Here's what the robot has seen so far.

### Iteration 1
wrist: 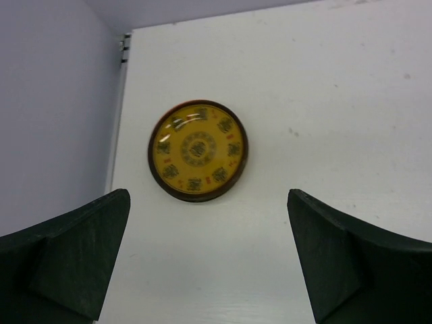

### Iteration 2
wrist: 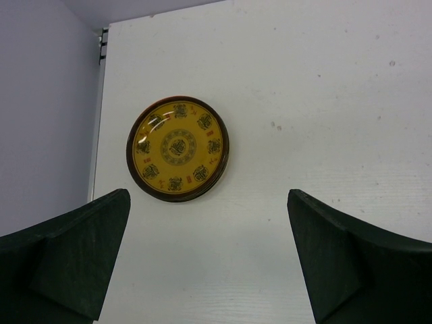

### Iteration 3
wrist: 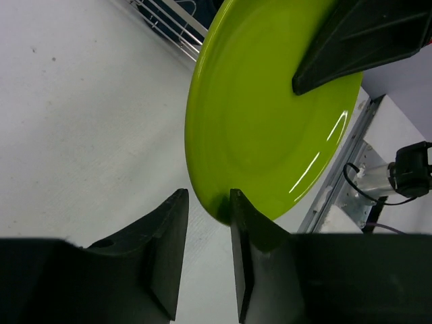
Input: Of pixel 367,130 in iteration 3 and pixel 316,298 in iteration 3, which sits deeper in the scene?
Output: pixel 367,130 in iteration 3
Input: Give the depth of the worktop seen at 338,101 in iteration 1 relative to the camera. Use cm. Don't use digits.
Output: thirty-nine centimetres
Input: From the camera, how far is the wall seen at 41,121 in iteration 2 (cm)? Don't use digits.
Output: forty centimetres
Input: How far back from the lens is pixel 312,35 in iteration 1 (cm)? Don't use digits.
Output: forty-three centimetres
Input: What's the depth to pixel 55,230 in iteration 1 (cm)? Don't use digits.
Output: nine centimetres
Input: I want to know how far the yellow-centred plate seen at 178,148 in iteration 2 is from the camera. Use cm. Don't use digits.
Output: thirty-eight centimetres
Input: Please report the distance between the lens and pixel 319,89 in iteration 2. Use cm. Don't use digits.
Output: thirty-eight centimetres
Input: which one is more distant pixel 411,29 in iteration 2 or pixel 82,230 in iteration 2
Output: pixel 411,29 in iteration 2
